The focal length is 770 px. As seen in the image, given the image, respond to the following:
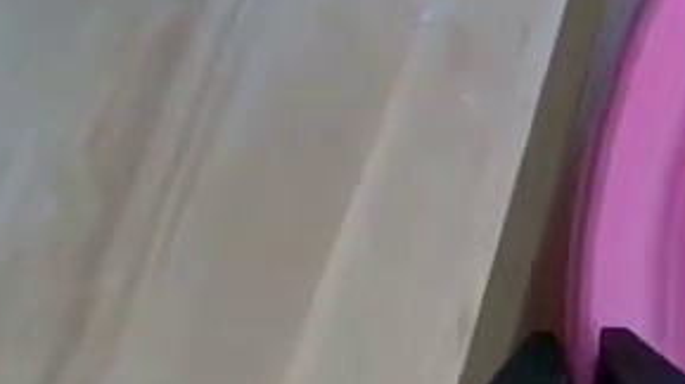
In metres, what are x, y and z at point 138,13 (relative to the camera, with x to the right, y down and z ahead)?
(-0.057, -0.051, 0.242)

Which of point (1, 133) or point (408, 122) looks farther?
point (408, 122)

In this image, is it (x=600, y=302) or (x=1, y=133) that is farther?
(x=1, y=133)

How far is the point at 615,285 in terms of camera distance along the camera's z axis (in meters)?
0.103

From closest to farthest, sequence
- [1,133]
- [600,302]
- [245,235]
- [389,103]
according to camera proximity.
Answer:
[600,302] → [1,133] → [245,235] → [389,103]

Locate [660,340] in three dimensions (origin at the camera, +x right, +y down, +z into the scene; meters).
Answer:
(0.048, 0.022, 0.109)

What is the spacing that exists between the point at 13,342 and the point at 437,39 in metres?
0.163

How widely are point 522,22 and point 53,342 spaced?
0.637 feet

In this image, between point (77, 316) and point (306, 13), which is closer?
point (77, 316)

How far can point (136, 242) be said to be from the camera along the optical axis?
23.4 centimetres

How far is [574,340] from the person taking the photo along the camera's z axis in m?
0.097

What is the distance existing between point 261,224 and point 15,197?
0.065 meters

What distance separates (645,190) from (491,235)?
0.173 m

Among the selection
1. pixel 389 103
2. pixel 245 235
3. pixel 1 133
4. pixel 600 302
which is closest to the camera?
pixel 600 302

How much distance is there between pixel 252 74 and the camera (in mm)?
253

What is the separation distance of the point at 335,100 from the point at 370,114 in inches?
0.52

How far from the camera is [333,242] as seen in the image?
256 millimetres

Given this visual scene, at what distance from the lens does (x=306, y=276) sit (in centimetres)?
25.1

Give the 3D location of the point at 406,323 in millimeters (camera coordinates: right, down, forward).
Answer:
(22, 45, 262)

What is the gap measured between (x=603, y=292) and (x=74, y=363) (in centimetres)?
16.6

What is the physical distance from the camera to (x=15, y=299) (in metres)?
0.222

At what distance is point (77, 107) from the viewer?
0.764ft

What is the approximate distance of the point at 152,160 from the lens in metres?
0.239
